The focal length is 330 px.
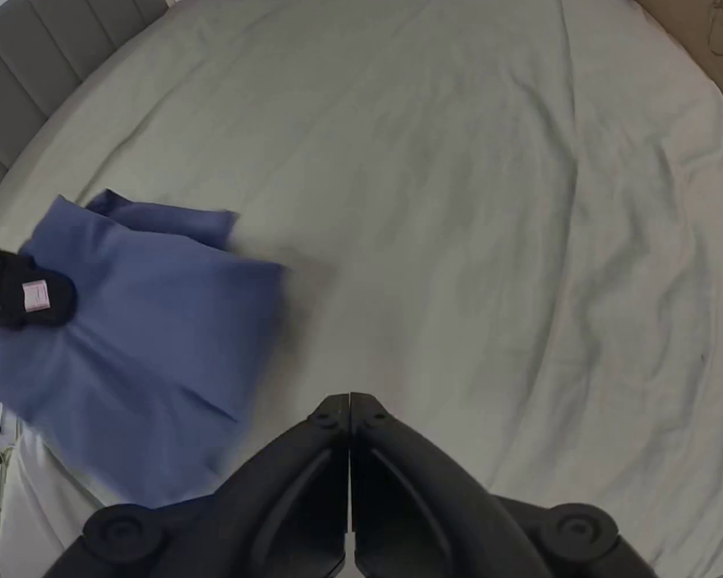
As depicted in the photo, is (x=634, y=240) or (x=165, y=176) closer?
(x=634, y=240)

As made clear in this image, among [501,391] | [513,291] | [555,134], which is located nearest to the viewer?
[501,391]

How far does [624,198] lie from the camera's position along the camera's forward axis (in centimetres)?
19.8

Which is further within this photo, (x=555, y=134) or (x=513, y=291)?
(x=555, y=134)

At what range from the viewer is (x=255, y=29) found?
0.392 m

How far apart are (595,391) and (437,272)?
0.399 ft

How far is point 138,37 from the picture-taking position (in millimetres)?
577

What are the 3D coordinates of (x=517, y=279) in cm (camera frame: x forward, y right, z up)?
(18.6, 9.6, 0.4)

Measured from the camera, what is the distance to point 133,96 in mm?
367

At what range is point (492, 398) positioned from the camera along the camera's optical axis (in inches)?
6.38

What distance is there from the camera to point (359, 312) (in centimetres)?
19.0

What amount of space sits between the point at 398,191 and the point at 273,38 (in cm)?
35.1

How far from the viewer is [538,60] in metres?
0.278

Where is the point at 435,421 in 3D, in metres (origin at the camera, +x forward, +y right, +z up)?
(0.162, 0.039, -0.070)

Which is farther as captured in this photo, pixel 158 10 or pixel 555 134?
pixel 158 10

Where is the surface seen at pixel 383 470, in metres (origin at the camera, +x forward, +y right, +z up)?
(0.073, 0.006, -0.045)

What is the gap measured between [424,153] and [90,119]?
1.844 ft

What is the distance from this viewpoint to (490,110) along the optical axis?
247mm

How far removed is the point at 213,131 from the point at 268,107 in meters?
0.062

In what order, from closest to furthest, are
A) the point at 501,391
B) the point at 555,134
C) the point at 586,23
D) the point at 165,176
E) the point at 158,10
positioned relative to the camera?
the point at 501,391
the point at 555,134
the point at 165,176
the point at 586,23
the point at 158,10

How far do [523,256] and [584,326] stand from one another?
59mm

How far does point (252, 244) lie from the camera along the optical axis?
0.717 feet

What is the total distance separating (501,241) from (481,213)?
0.025 meters
